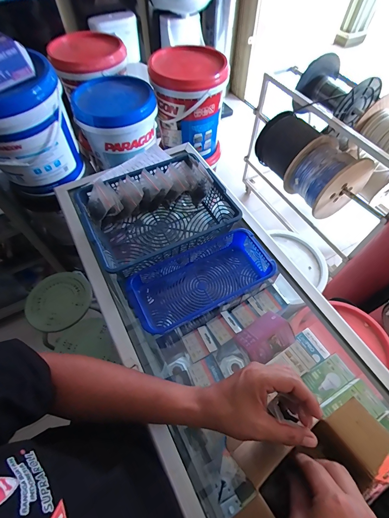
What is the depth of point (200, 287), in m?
0.479
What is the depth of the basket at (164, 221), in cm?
57.1
